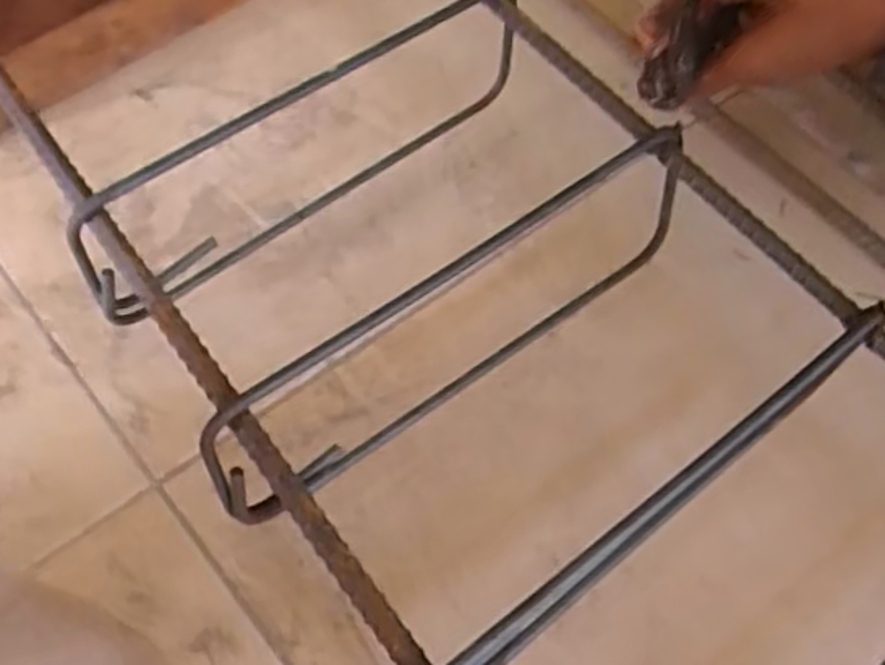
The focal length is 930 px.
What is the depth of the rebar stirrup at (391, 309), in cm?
48.4
